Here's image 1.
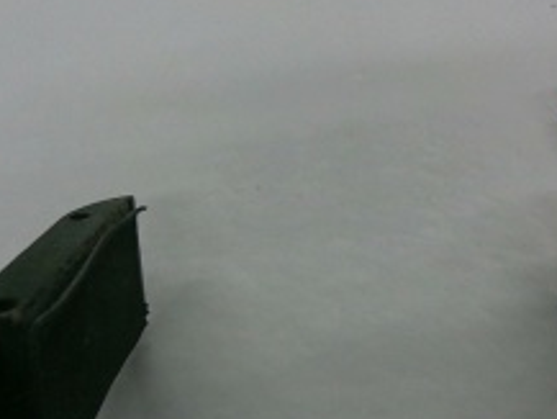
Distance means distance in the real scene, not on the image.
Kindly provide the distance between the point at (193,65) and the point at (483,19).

2.9 inches

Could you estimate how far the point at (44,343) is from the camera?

2.5 inches

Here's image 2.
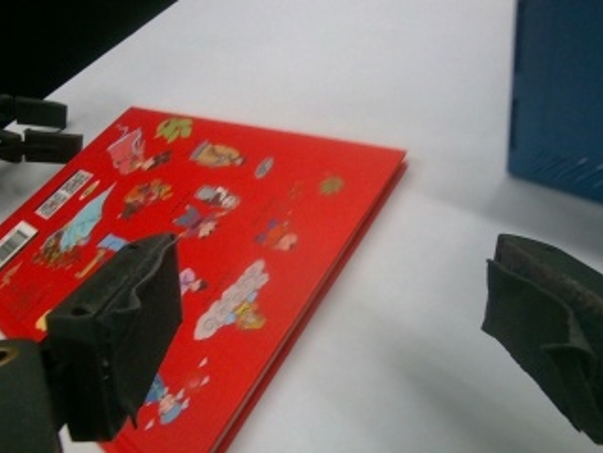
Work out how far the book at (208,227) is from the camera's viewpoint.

8.4 inches

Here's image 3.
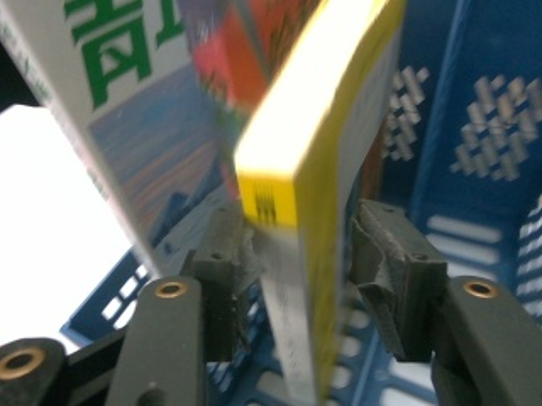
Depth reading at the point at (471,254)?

12.3 inches

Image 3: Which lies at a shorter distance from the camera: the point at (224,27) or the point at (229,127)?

The point at (224,27)

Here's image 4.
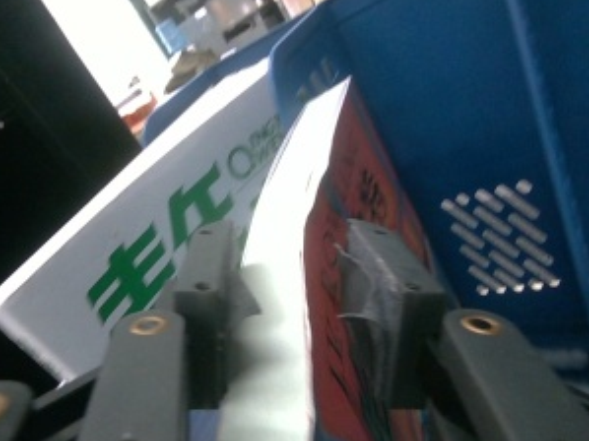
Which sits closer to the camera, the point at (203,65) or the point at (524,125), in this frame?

The point at (524,125)

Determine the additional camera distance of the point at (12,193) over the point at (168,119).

41.8 inches

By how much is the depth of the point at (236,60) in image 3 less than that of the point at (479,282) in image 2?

1.1 inches

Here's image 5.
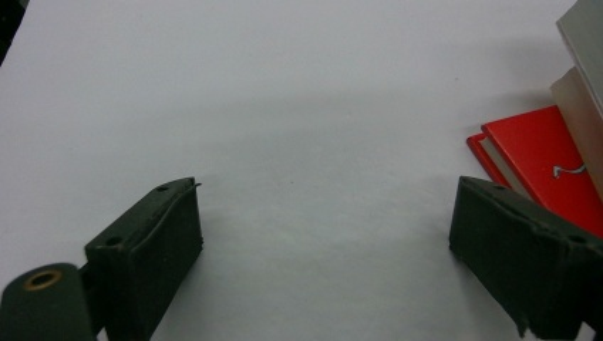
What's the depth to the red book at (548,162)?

4.0 inches

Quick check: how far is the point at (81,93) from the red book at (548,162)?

7.2 inches

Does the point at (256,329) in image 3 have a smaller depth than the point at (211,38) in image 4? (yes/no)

Yes

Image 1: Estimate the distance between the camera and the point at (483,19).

5.3 inches

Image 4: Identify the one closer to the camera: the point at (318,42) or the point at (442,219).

The point at (318,42)

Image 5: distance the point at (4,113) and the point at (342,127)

5.5 inches

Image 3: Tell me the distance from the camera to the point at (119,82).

6.8 inches

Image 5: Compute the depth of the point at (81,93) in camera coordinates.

5.3 inches

